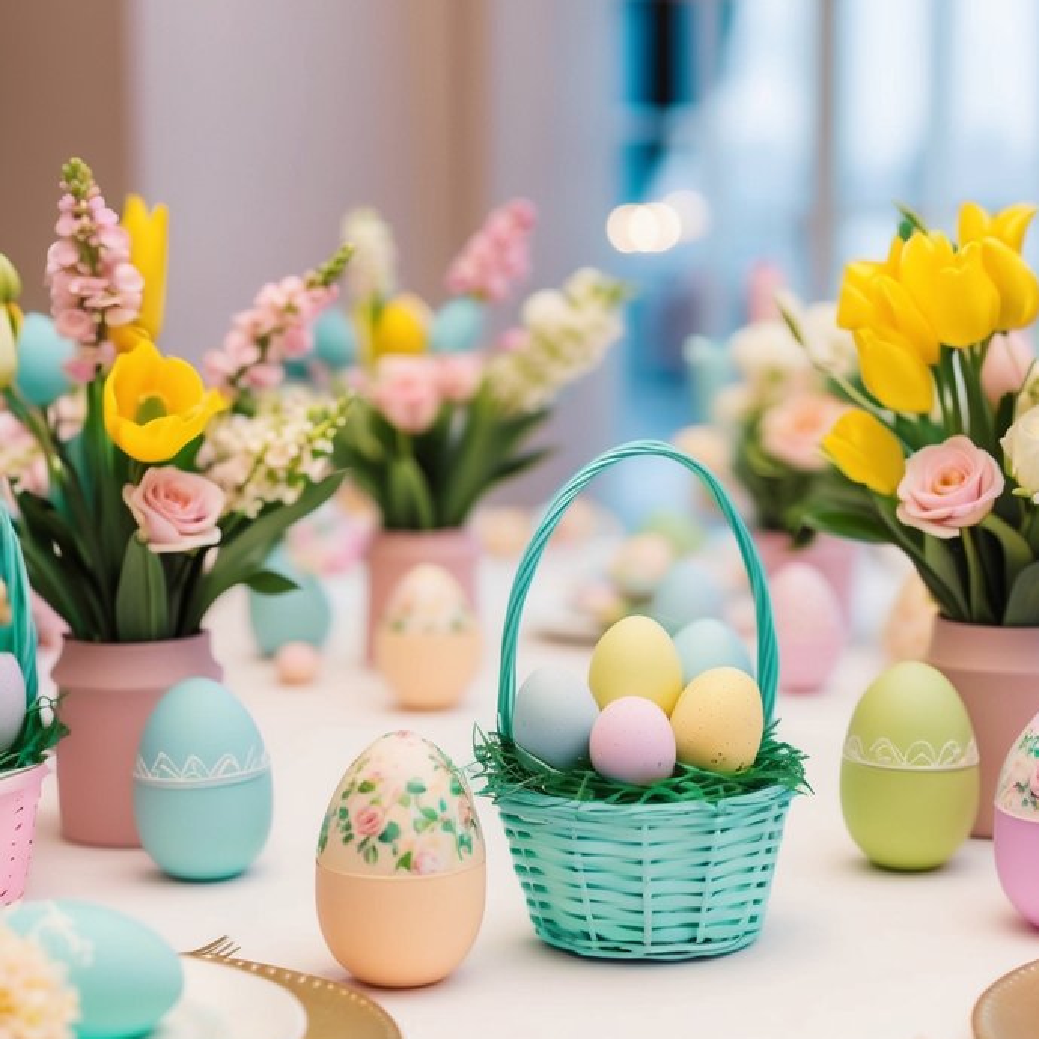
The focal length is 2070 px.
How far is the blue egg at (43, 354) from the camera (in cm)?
150.3
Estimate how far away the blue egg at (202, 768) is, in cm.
122.1
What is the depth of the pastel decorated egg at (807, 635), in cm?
175.0
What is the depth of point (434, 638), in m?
1.693
